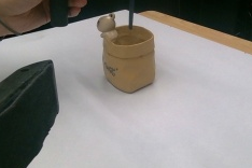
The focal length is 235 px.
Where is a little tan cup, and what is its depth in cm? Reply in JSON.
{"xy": [129, 60], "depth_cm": 31.6}
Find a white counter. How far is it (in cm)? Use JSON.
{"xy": [222, 104], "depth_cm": 31.3}
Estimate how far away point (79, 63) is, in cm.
42.5
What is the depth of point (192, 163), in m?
0.234
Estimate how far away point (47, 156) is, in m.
0.243
